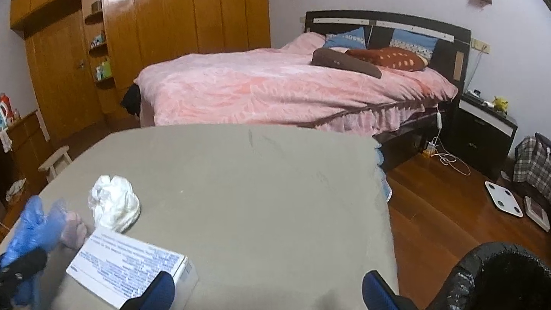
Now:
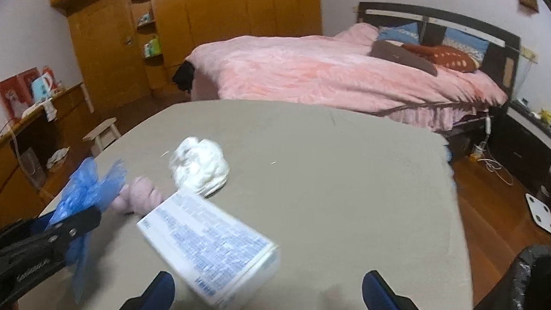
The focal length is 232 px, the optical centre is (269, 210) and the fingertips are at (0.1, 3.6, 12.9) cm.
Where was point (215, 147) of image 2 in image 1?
[125, 183]
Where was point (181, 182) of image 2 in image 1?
[98, 221]
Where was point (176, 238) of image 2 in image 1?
[102, 274]
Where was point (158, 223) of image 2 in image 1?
[83, 265]
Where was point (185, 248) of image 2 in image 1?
[112, 281]
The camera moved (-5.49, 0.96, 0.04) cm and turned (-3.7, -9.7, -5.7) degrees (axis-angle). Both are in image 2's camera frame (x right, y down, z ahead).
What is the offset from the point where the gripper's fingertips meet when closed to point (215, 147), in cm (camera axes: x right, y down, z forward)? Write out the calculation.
In image 1: (125, 183)
Lens distortion: too large to triangulate
Depth by eye: about 23.0 cm
Right of the camera: about -5.5 cm
Down from the camera: about -6.5 cm
Offset = (right, down, depth) - fingertips = (-5.5, -6.5, 23.0) - (0.1, 3.6, 12.9) = (-5.6, -10.1, 10.1) cm
Would the fingertips close on that exact spot? no
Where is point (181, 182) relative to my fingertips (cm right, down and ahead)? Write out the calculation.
In image 1: (98, 221)
Lens distortion: too large to triangulate
Depth by eye: about 21.5 cm
Right of the camera: about -8.6 cm
Down from the camera: about -2.8 cm
Offset = (right, down, depth) - fingertips = (-8.6, -2.8, 21.5) - (0.1, 3.6, 12.9) = (-8.7, -6.4, 8.6) cm
Would the fingertips close on that exact spot? no
